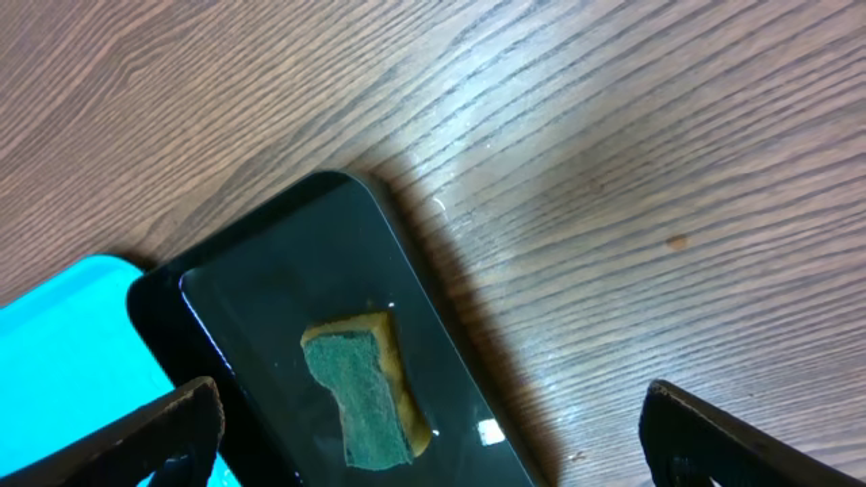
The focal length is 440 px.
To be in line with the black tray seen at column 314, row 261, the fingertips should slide 2.8 in to the left.
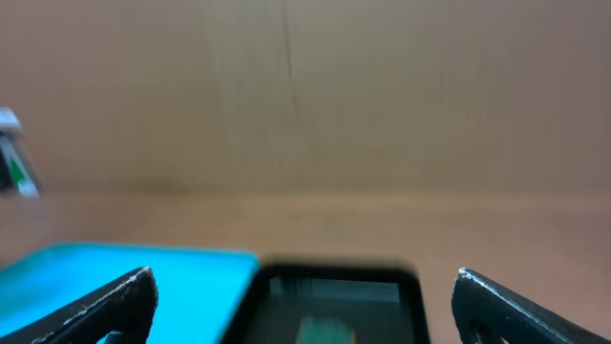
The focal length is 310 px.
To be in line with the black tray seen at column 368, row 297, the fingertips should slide 3.0 in to the right.
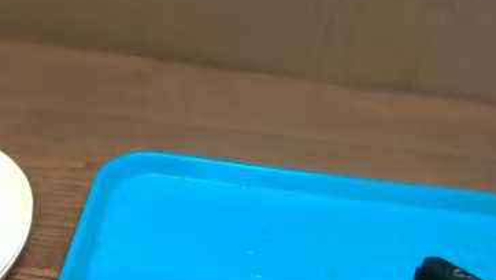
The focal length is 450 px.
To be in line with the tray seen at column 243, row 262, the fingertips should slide 1.3 in to the right.
